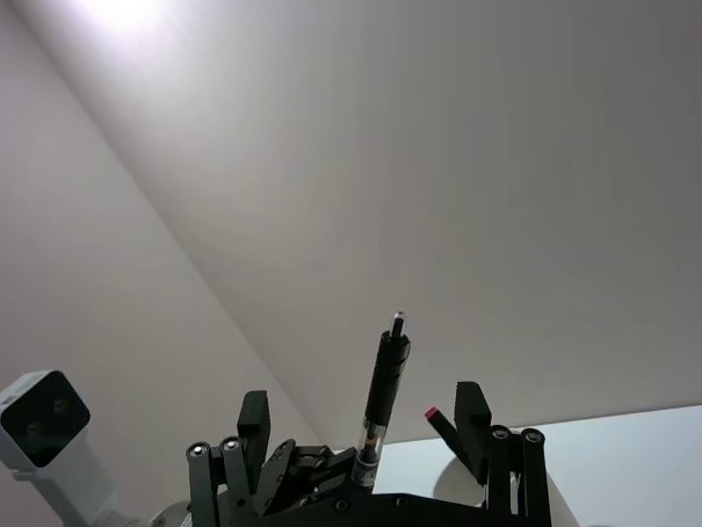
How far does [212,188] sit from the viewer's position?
0.805m

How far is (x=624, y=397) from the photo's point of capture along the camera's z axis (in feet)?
1.537

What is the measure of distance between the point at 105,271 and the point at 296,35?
1.920 feet

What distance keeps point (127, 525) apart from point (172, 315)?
2.125 ft

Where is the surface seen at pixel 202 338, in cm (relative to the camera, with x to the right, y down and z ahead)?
(-29.7, 15.0, 91.1)

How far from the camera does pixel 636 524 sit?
1.165 ft

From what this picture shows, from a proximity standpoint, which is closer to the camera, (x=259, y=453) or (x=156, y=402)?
(x=259, y=453)

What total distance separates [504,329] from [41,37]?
1086 millimetres

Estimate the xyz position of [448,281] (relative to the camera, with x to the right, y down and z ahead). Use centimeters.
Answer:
(11.8, 2.2, 55.5)

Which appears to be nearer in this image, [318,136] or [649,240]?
[649,240]

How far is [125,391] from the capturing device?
80.4 centimetres

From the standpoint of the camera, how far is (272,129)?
631 millimetres

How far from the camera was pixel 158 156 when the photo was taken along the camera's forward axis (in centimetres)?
88.2

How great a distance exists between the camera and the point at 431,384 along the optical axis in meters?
0.674

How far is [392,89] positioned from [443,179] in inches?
4.24

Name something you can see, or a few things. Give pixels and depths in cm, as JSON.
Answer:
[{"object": "pen", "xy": [384, 381], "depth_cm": 18.9}]

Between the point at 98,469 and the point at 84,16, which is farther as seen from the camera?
the point at 84,16

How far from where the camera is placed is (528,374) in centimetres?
54.0
